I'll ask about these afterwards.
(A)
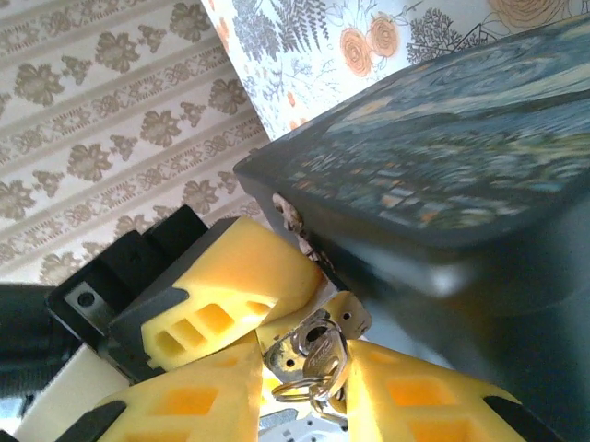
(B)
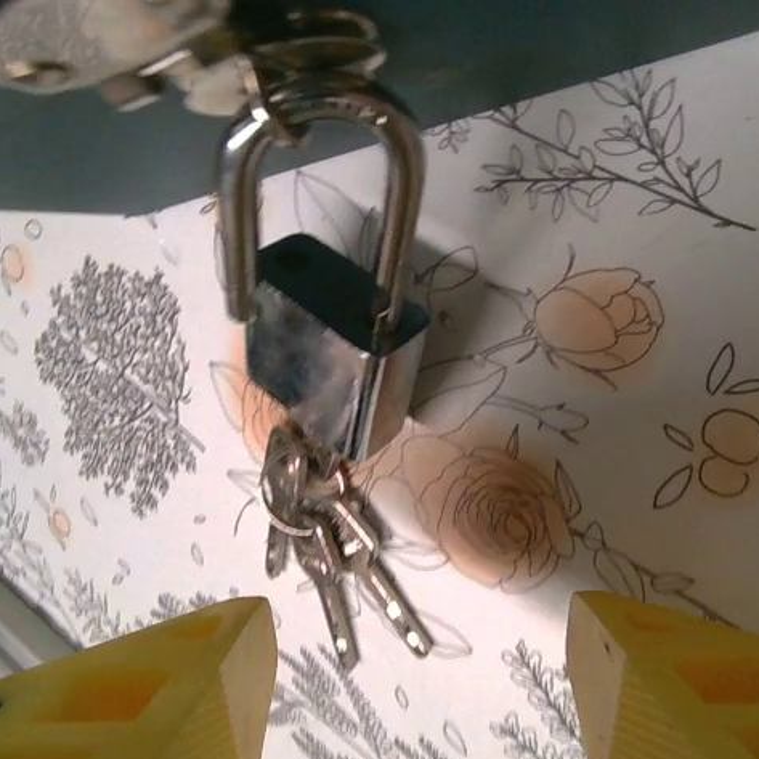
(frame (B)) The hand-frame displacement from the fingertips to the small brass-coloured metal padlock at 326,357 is one centimetre to the left, three centimetres up and two centimetres forward.
